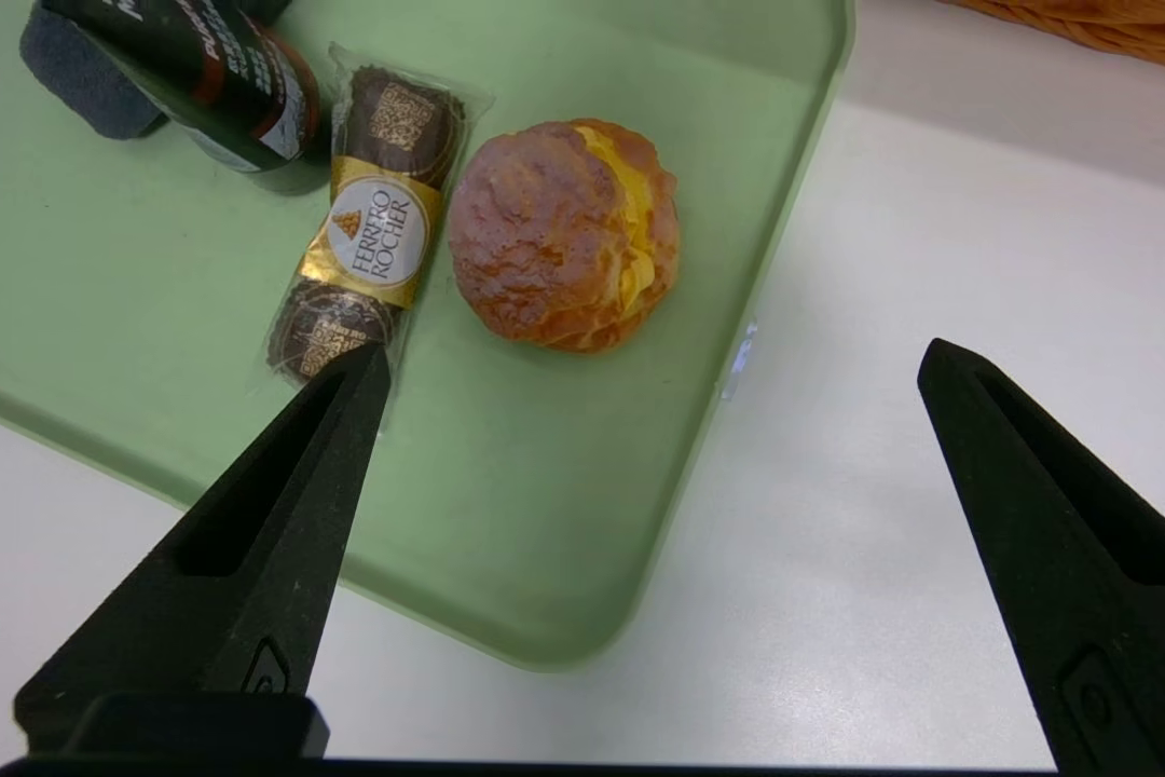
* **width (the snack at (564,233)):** 7.2 cm.
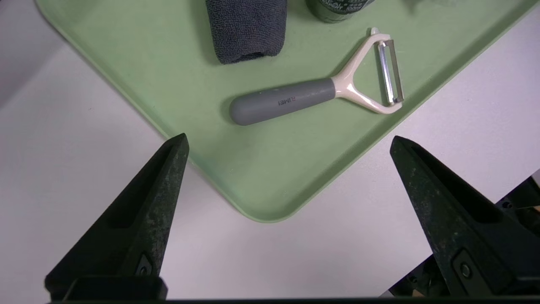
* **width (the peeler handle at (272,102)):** 2.1 cm.
